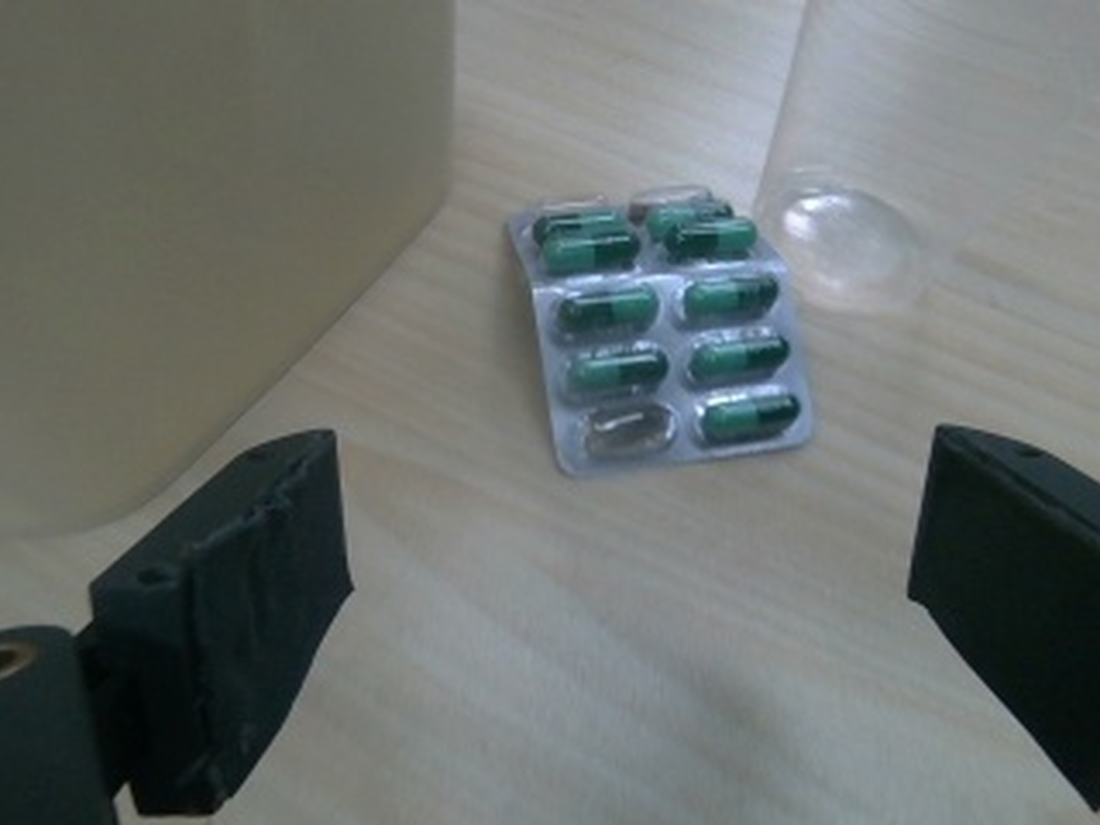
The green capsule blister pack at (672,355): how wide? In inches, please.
2.2in

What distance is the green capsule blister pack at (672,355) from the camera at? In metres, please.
0.158m

